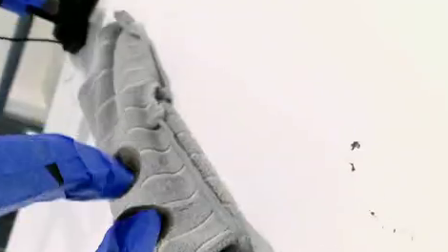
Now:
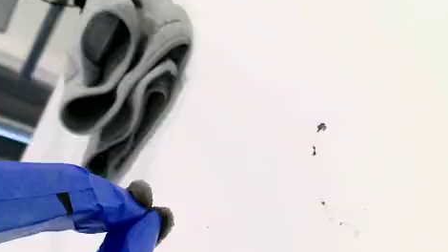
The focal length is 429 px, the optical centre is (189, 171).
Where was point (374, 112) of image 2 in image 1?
[405, 128]
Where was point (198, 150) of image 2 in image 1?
[228, 174]
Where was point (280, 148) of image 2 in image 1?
[316, 166]
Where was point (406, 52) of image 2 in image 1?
[427, 75]
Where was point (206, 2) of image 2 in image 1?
[207, 33]
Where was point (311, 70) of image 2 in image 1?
[334, 93]
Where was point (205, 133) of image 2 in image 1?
[232, 157]
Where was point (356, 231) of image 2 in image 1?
[409, 236]
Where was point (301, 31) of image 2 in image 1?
[317, 58]
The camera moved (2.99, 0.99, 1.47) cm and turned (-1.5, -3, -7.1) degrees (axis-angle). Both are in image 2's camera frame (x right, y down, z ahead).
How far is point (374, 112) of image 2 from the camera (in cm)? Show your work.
In image 1: (405, 128)
Lens distortion: small
With the camera's turn undone = (405, 128) rotated by (1.5, 3, 7.1) degrees = (439, 145)
Disparity in x = 439 − 374 = 65 px
Pixels from centre = 439 − 189 = 250 px
Depth = (focal length × move right − pixels from centre × move ahead) / disparity = (429 × 2.99 − 250 × 1.47) / 65 = (1282.71 − 367.5) / 65 = 915.21 / 65 = 14.1 cm
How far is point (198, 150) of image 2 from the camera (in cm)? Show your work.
In image 1: (228, 174)
Lens distortion: small
With the camera's turn undone = (228, 174) rotated by (1.5, 3, 7.1) degrees = (251, 169)
Disparity in x = 251 − 198 = 53 px
Pixels from centre = 251 − 189 = 62 px
Depth = (focal length × move right − pixels from centre × move ahead) / disparity = (429 × 2.99 − 62 × 1.47) / 53 = (1282.71 − 91.14) / 53 = 1191.57 / 53 = 22.5 cm
